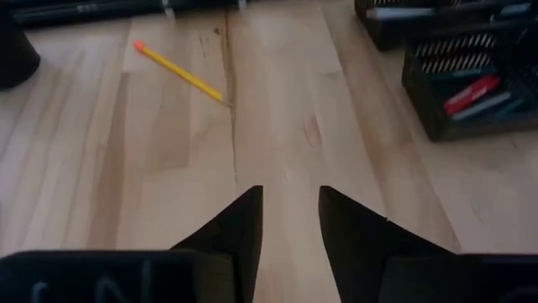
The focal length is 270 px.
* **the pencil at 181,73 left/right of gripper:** Left
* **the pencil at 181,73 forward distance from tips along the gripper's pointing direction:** 0.26 metres
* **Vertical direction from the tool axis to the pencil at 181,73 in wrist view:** Up
